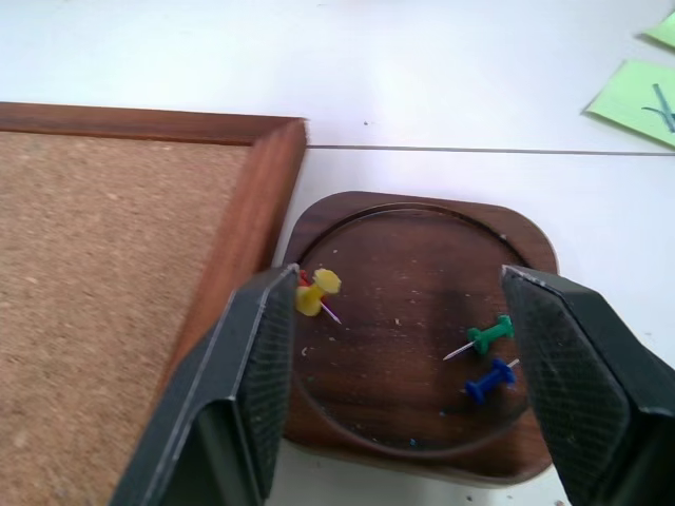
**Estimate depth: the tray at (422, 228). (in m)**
About 0.149 metres from the camera.

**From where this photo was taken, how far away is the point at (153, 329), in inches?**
Maybe 5.2 inches.

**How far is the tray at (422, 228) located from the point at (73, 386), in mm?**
Roughly 122 millimetres in a straight line.

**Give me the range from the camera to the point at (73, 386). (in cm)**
It's 12.2 centimetres away.

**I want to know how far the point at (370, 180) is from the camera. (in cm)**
Close to 17.3 centimetres.

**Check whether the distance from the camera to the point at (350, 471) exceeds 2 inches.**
Yes

